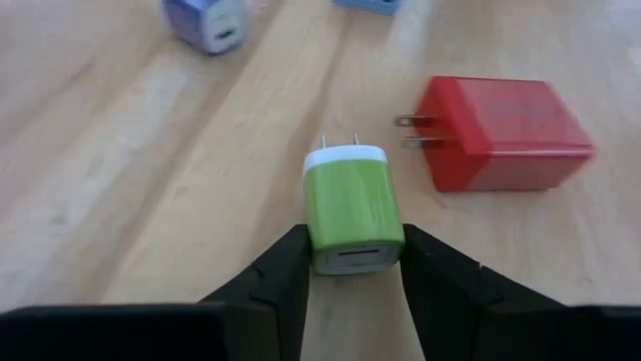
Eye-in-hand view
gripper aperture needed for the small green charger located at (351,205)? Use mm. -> 27
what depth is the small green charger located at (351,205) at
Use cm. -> 9.3
